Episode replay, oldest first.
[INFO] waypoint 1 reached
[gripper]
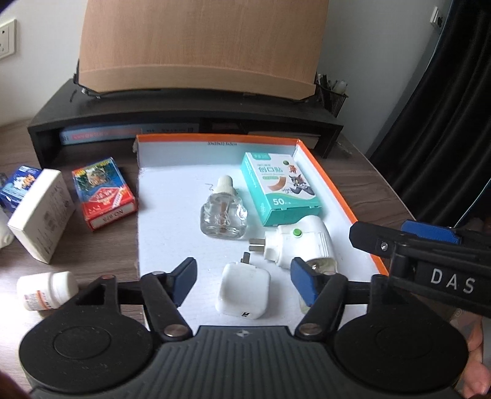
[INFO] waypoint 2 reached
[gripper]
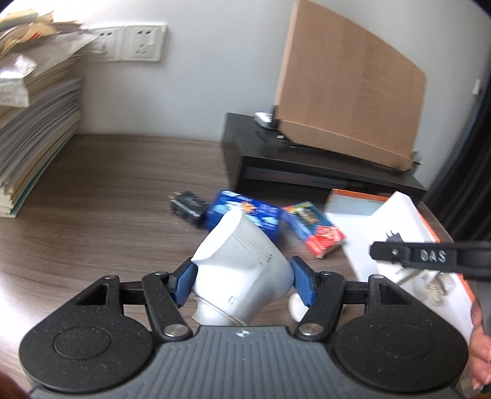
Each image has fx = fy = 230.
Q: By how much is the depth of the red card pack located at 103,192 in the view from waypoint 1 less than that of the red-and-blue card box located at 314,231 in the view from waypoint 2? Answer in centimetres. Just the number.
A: 9.2
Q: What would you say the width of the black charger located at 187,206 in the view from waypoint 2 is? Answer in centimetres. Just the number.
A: 3.7
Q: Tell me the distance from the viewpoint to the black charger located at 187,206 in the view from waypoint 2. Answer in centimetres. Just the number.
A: 28.4
